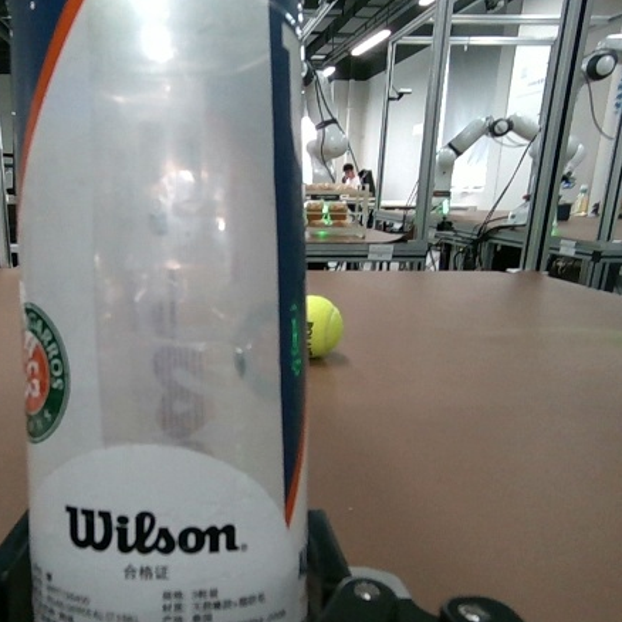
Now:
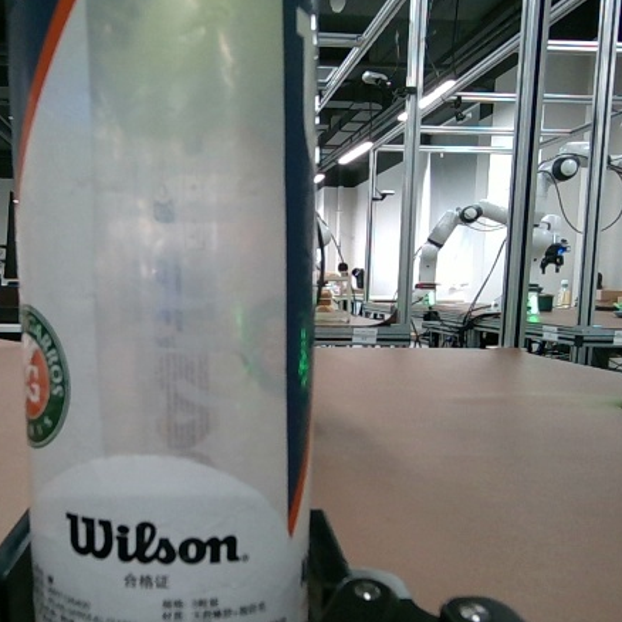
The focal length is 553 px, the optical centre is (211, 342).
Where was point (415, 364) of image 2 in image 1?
[433, 289]
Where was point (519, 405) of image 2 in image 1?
[543, 343]
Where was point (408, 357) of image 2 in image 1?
[426, 281]
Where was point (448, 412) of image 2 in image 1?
[476, 353]
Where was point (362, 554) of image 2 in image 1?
[417, 516]
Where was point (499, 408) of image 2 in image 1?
[524, 347]
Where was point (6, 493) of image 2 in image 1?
hidden
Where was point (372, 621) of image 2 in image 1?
on the gripper
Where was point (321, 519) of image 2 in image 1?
on the gripper
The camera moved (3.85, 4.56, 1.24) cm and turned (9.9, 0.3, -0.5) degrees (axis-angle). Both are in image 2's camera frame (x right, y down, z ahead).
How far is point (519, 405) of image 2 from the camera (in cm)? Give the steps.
In image 1: (543, 343)
Lens distortion: small
Corrected for the turn = (543, 343) rotated by (-9.9, -0.3, 0.5) degrees = (544, 442)
Parallax in y = 442 - 405 = 37 px
Pixels from centre = 442 - 342 = 100 px
Depth = (focal length * move down - pixels from centre * move ahead) / parallax = (553 * 4.56 - 100 * 1.24) / 37 = (2521.68 - 124) / 37 = 2397.68 / 37 = 64.8 cm
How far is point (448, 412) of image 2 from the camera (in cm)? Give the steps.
In image 1: (476, 353)
Lens distortion: small
Corrected for the turn = (476, 353) rotated by (-9.9, -0.3, 0.5) degrees = (477, 452)
Parallax in y = 452 - 412 = 40 px
Pixels from centre = 452 - 342 = 110 px
Depth = (focal length * move down - pixels from centre * move ahead) / parallax = (553 * 4.56 - 110 * 1.24) / 40 = (2521.68 - 136.4) / 40 = 2385.28 / 40 = 59.6 cm
